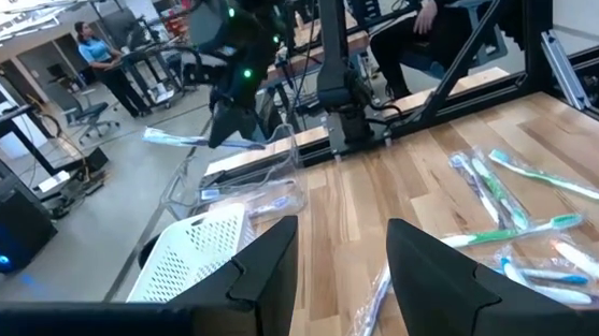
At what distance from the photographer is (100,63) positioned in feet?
16.891

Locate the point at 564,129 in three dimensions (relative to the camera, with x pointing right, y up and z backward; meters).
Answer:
(0.423, 0.062, -0.538)

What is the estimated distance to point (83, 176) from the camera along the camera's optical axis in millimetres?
4100

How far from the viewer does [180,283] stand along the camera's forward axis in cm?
54.6

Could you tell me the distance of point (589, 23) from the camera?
272.8 centimetres

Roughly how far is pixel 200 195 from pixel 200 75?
0.363 metres

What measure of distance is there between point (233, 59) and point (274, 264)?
0.428 meters

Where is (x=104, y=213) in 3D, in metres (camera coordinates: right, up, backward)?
(-1.781, -0.416, -3.232)

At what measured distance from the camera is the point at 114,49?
524.3 cm

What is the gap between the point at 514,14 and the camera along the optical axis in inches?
24.34

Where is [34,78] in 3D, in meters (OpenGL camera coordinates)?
(-3.668, 1.236, -4.974)

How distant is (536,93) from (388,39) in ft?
5.176

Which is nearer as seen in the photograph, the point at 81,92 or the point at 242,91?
the point at 242,91

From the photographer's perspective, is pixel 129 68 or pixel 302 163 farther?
pixel 129 68

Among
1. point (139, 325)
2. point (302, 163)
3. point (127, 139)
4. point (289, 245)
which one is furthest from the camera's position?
point (127, 139)

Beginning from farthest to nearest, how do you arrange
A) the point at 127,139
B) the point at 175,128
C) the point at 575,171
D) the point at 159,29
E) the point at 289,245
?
1. the point at 159,29
2. the point at 127,139
3. the point at 175,128
4. the point at 575,171
5. the point at 289,245

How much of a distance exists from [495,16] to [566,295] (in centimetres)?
47.9

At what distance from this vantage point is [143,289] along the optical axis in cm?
47.8

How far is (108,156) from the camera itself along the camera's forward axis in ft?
15.378

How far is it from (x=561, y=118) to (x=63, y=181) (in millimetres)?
4486

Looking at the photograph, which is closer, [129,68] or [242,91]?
[242,91]

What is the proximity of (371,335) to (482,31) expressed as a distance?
54.2 cm

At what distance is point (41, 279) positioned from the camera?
8.624ft
